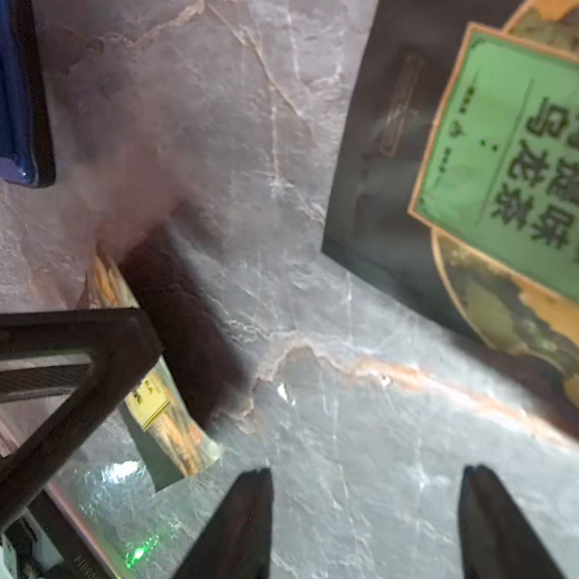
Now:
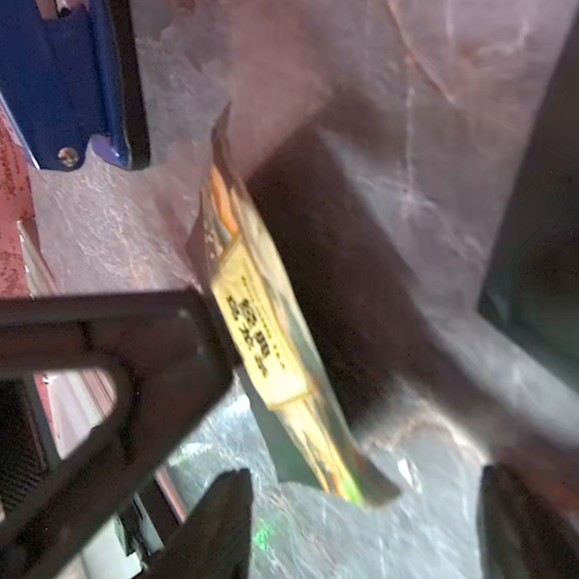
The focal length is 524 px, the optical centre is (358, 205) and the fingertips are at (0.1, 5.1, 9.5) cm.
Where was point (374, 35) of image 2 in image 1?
[248, 71]
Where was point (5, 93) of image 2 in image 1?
out of view
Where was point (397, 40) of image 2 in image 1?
[263, 75]
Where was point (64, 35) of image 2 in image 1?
out of view
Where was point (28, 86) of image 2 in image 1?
out of view
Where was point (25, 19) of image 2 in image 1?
out of view
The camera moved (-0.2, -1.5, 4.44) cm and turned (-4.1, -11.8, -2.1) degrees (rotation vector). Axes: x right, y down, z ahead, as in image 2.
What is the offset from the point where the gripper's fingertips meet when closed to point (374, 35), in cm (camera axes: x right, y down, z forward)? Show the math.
In image 1: (248, 71)
Lens distortion: small
Without the rotation = (248, 71) rotated by (4.1, 11.8, 2.1) degrees = (362, 31)
Shift in x = 362 − 374 = -12 px
Pixels from centre = 362 − 358 = 4 px
Depth = (focal length × move right − pixels from centre × move ahead) / shift = (524 × (-0.2) − 4 × 4.44) / (-12) = (-104.8 − 17.76) / (-12) = -122.56 / (-12) = 10.2 cm
Right of the camera ≈ 0.3 cm
Down from the camera ≈ -3.1 cm
From the fingertips = (right, down, depth) − fingertips = (0.3, -3.1, 10.2) − (0.1, 5.1, 9.5) = (0.2, -8.2, 0.7) cm
If I closed now, would that point be between the fingertips? no
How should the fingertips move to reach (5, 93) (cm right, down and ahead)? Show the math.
In image 1: out of view, so can't triangulate
Estimated depth ≈ 16.0 cm
Right of the camera ≈ -10.8 cm
Down from the camera ≈ -3.2 cm
From the fingertips = (right, down, depth) − fingertips = (-10.8, -3.2, 16.0) − (0.1, 5.1, 9.5) = (-10.9, -8.3, 6.5) cm
If I closed now, would that point be between the fingertips? no
